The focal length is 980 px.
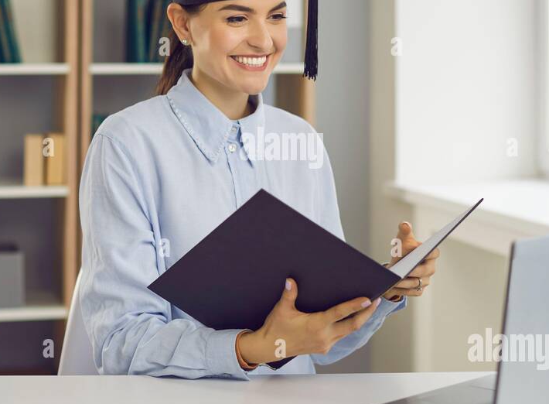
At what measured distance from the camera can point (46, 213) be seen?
3552mm

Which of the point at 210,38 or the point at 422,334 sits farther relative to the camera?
the point at 422,334

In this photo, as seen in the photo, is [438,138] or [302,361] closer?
[302,361]

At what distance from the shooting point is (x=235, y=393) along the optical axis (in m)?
1.33

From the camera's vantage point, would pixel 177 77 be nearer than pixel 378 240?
Yes

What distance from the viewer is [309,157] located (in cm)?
180

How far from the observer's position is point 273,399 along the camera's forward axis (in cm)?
130

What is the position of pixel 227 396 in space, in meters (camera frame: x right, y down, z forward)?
(-0.06, 0.26, 1.31)

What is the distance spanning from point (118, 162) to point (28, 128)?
205cm

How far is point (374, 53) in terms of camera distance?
3.67m

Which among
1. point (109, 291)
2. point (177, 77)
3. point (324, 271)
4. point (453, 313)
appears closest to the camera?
point (324, 271)

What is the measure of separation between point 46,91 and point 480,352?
5.82ft

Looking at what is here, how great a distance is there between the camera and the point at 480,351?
3214 mm

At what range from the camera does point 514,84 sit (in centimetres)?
338

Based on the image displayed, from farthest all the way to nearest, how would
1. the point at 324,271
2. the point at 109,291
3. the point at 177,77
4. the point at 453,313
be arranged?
the point at 453,313
the point at 177,77
the point at 109,291
the point at 324,271

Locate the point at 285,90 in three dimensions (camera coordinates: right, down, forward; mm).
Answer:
(41, -402, 3526)

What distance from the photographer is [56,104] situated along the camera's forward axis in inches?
138

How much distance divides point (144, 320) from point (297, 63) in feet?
6.79

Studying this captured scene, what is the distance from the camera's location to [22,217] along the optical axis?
139 inches

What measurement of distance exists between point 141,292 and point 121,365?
0.11m

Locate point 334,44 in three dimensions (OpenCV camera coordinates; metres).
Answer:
(0.23, -0.60, 3.71)

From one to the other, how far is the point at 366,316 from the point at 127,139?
0.53 meters

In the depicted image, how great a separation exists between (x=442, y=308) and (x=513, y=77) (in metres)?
0.84
